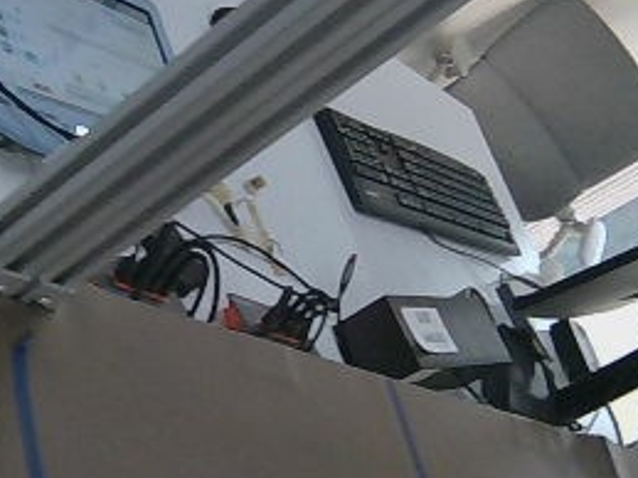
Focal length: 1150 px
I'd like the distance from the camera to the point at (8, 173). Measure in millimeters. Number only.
788
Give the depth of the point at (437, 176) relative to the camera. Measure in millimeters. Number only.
1236
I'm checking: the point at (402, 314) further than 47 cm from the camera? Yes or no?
Yes
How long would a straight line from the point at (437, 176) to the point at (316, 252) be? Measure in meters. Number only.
0.280
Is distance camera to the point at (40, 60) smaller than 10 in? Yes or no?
No
